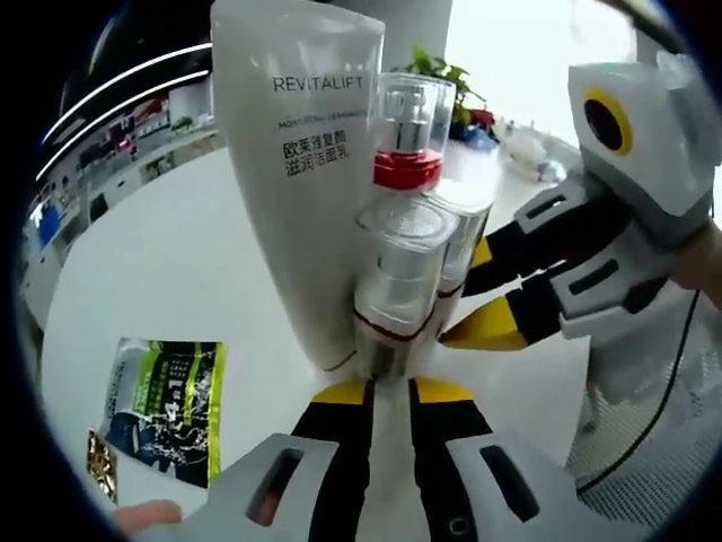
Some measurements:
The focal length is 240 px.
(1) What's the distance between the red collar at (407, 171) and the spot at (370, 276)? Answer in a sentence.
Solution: It's about 4.4 cm.
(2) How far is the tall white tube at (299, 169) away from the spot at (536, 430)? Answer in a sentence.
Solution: They're about 20.4 cm apart.
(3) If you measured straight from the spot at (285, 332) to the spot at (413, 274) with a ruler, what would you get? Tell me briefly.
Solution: 13.8 cm
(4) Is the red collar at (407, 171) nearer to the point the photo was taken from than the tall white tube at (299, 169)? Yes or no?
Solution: no
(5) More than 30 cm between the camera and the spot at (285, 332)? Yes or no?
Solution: no
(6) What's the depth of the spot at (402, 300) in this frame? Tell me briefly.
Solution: Close to 7.9 cm.
